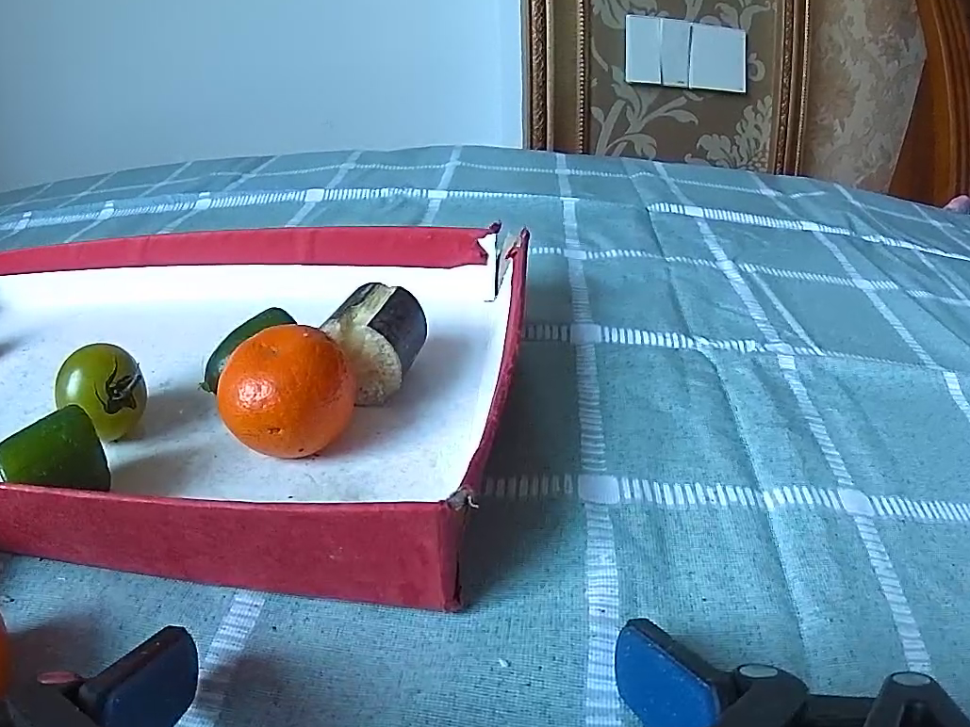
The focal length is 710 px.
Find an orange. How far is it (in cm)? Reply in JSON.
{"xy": [286, 389], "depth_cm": 20.7}
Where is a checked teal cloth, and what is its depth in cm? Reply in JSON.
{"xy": [810, 428], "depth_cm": 23.0}
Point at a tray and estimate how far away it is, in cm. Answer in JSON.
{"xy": [359, 521], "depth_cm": 15.6}
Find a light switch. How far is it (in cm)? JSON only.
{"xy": [715, 53], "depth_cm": 71.8}
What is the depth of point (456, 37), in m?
0.77
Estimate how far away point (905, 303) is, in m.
0.32
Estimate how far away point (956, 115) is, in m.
0.69
